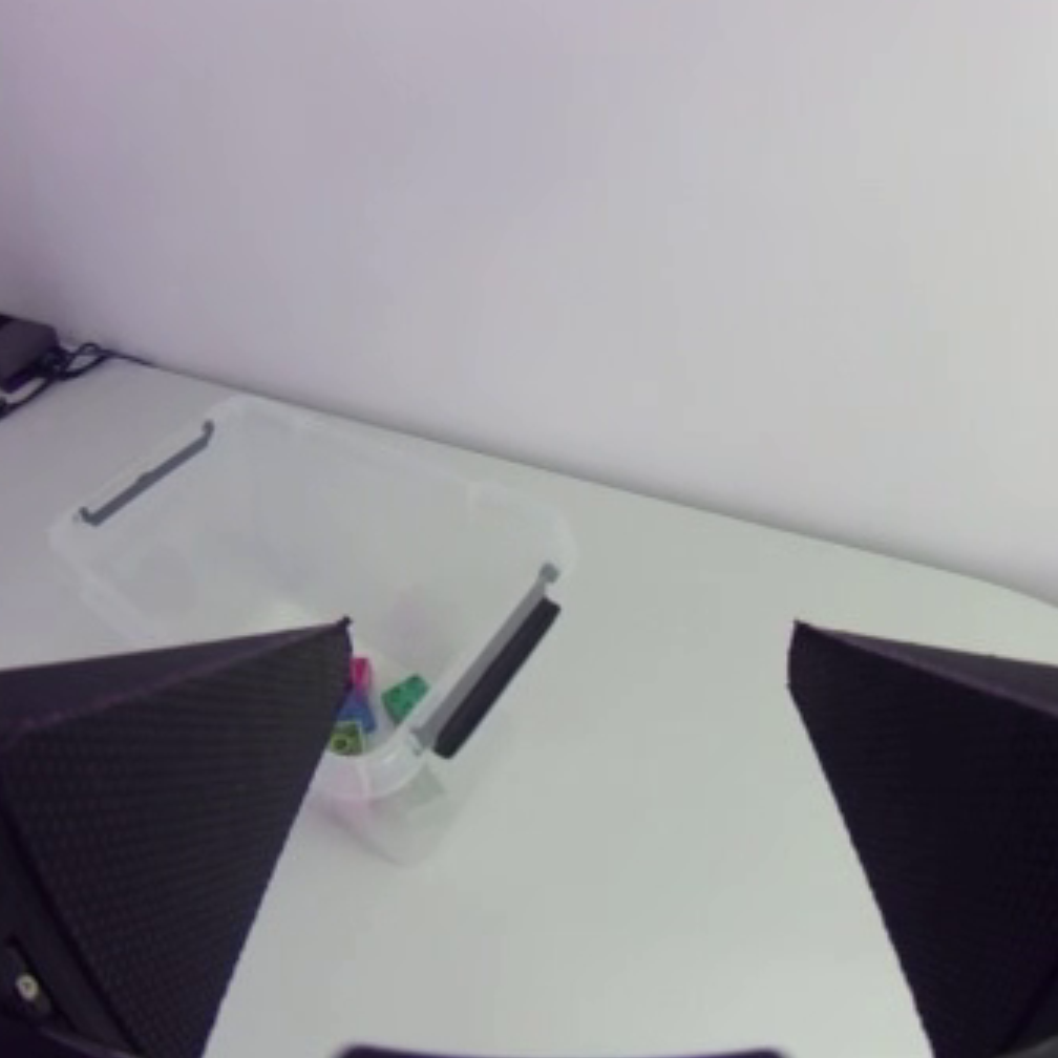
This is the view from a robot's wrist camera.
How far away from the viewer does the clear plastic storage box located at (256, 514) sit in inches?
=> 19.9
